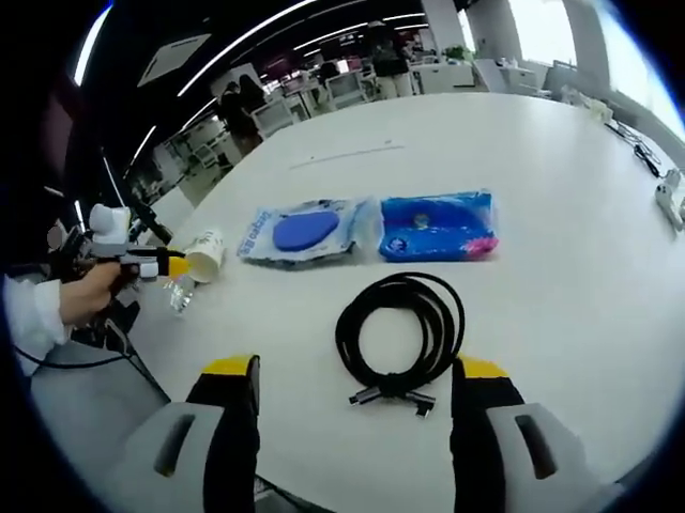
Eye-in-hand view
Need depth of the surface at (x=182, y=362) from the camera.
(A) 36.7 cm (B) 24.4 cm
(B) 24.4 cm
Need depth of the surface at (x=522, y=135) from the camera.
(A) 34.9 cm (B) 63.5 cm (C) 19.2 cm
(A) 34.9 cm
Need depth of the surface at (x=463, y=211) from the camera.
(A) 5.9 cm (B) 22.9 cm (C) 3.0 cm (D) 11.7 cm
(B) 22.9 cm
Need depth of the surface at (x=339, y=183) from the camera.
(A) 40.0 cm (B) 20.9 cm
(A) 40.0 cm
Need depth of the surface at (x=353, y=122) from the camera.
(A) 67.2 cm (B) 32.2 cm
(A) 67.2 cm
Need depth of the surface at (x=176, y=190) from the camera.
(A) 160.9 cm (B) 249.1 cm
(A) 160.9 cm
